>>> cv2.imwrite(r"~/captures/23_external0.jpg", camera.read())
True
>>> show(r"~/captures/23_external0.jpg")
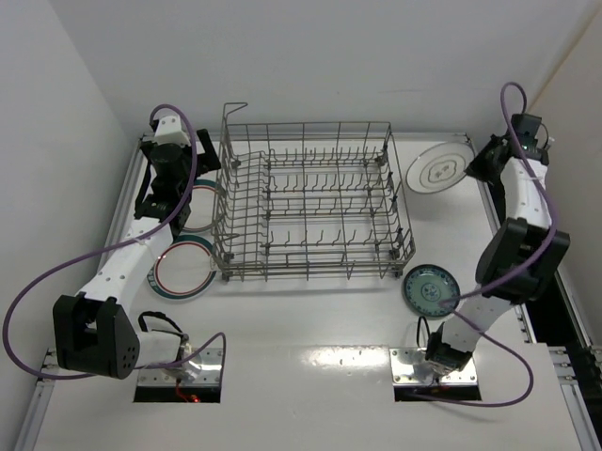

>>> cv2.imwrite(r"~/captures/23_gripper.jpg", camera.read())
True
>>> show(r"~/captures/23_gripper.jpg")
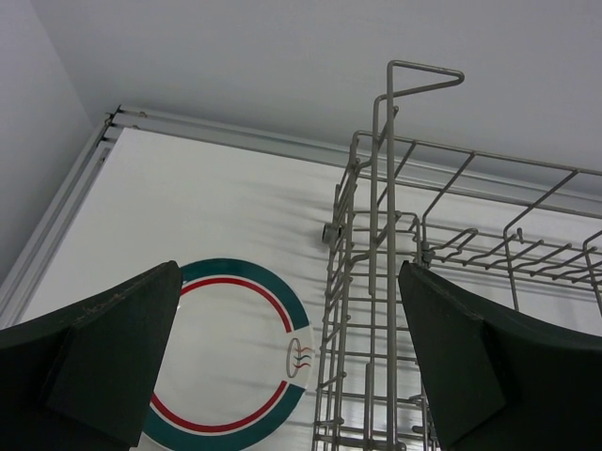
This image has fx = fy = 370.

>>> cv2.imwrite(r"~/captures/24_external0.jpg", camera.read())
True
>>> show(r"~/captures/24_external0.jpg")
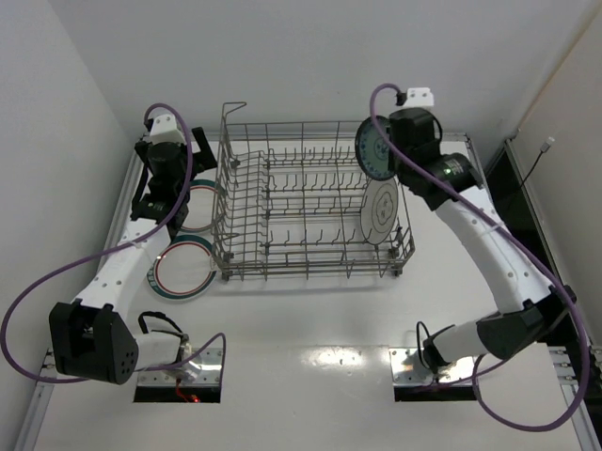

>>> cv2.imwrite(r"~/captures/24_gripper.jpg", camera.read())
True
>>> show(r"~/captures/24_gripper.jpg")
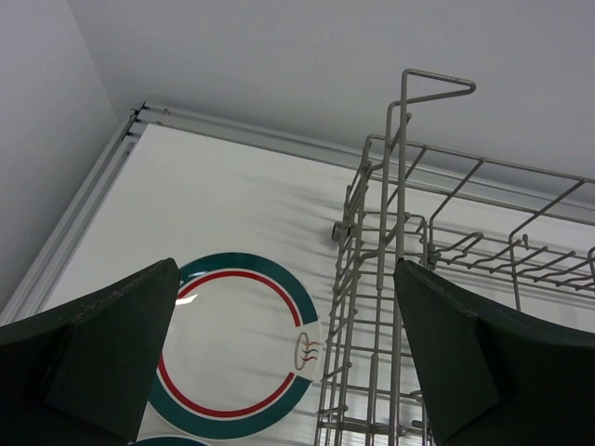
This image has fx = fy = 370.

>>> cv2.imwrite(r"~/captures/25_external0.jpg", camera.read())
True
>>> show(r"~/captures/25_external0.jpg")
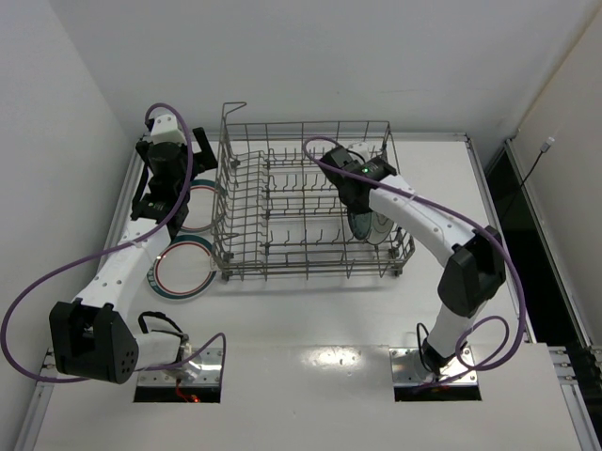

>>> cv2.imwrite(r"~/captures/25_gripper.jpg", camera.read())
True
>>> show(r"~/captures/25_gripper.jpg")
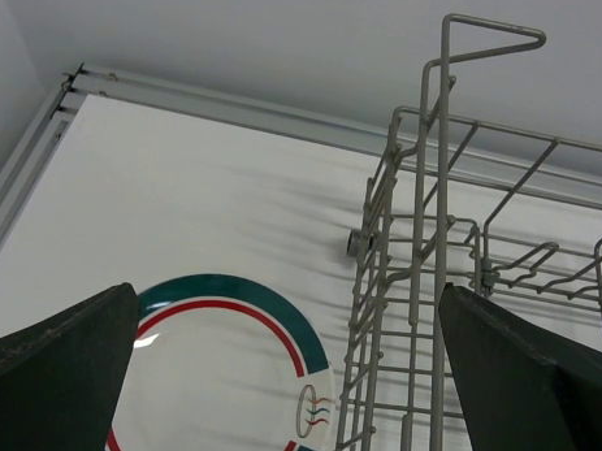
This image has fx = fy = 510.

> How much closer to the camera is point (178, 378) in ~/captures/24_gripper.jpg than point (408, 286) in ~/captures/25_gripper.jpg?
9.4 cm.
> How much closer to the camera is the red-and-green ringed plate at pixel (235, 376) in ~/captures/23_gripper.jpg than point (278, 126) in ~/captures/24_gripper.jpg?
21.2 cm.
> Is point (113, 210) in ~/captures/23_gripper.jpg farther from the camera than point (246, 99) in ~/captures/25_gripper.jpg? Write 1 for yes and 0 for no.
0
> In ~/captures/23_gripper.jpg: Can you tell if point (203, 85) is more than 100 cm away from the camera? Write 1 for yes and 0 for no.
0
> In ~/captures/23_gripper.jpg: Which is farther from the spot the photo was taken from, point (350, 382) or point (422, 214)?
Point (422, 214).
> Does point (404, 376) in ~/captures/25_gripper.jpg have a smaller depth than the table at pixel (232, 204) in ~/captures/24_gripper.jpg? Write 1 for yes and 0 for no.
1
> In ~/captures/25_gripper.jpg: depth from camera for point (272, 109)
58.0 cm.
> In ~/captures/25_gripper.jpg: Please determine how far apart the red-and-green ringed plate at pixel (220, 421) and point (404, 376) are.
15.8 cm.
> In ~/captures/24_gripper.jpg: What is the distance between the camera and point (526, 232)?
53.2 cm.
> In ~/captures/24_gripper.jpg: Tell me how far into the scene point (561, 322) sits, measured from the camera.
46.6 cm.
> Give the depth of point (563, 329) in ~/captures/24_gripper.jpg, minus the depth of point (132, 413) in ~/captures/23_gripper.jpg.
-3.1 cm.
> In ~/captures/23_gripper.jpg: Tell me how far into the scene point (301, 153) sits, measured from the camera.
55.2 cm.
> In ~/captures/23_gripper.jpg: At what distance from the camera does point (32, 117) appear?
48.3 cm.
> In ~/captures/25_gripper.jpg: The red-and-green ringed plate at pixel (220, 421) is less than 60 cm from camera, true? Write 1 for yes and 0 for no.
1
